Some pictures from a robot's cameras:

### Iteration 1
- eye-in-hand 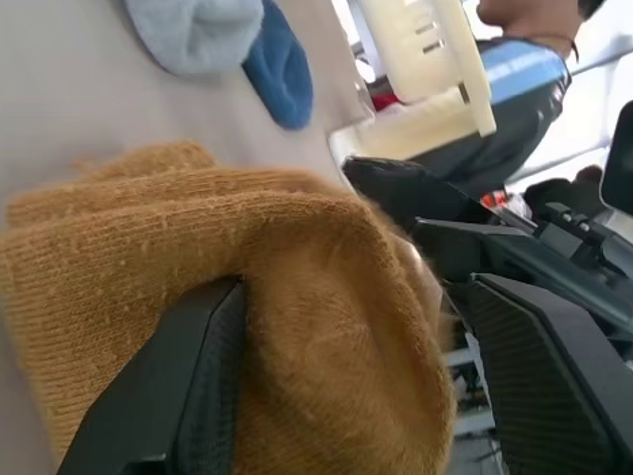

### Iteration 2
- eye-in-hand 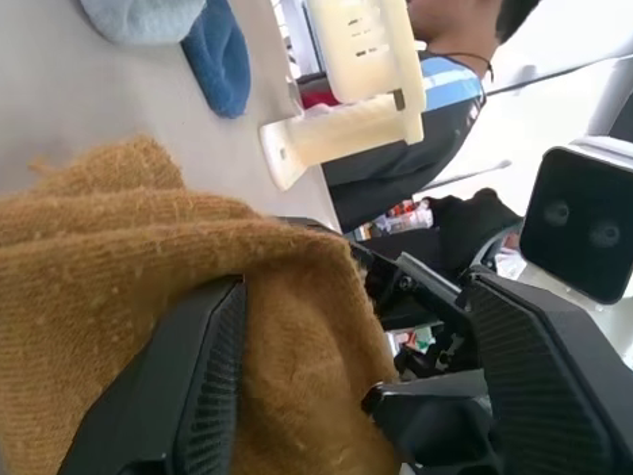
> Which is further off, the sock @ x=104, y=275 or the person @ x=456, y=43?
the person
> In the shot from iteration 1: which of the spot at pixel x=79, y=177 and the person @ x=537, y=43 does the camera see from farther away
the person @ x=537, y=43
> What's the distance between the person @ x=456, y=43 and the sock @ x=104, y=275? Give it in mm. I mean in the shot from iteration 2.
914 millimeters
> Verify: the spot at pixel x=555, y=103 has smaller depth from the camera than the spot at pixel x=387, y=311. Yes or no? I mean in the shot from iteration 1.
no
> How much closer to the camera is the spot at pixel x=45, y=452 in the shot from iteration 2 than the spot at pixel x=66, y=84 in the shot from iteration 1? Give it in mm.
52 millimeters
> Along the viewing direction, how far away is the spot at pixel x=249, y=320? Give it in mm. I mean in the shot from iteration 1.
101 millimeters
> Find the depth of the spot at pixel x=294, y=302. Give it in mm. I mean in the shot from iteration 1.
101 millimeters
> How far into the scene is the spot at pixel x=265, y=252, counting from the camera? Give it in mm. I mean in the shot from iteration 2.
103 millimeters
